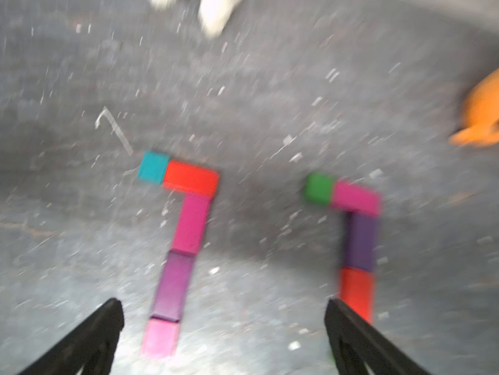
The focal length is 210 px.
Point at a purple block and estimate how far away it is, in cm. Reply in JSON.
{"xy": [175, 277], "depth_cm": 21.8}
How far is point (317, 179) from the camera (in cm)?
25.6
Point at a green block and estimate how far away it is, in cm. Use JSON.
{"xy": [318, 182], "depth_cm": 25.5}
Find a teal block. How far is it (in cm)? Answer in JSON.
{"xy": [154, 163], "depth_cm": 24.1}
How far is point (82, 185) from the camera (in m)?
0.243
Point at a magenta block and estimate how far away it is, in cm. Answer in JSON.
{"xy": [196, 203], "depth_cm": 23.6}
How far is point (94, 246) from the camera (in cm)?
23.0
